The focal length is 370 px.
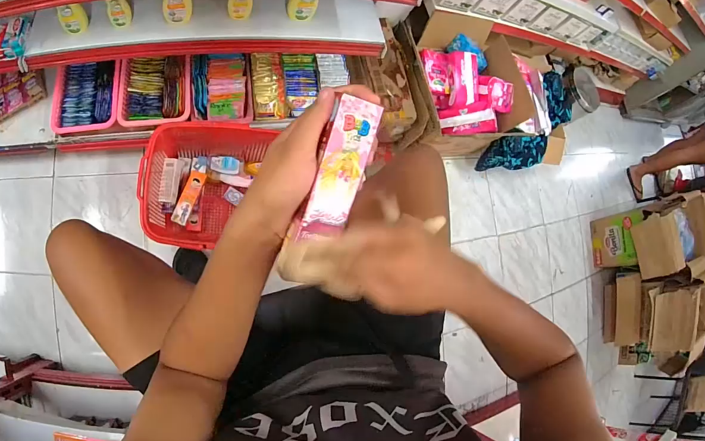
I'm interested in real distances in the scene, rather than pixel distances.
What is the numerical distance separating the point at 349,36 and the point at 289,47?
14.7 cm

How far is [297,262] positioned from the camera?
0.913ft

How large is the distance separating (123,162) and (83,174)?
0.443 feet

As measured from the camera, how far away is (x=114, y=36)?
599 millimetres

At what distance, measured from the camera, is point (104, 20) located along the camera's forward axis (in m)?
0.58

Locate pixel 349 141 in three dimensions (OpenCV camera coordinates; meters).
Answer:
(-0.002, -0.061, 0.279)

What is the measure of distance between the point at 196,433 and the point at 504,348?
330 millimetres

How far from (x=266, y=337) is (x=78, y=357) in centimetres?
69.5

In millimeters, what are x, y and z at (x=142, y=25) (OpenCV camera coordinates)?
(-449, -422, 615)

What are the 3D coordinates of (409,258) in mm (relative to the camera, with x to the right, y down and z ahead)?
(47, 31, 295)

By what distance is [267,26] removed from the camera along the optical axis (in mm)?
719

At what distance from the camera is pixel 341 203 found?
0.968ft

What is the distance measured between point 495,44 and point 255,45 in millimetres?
782

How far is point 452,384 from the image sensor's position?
1173 mm

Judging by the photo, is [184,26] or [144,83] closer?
[184,26]

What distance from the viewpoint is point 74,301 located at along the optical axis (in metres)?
0.39

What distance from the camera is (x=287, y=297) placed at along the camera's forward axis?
64.8cm

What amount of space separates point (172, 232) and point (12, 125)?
596 millimetres

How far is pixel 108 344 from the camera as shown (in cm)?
39.8
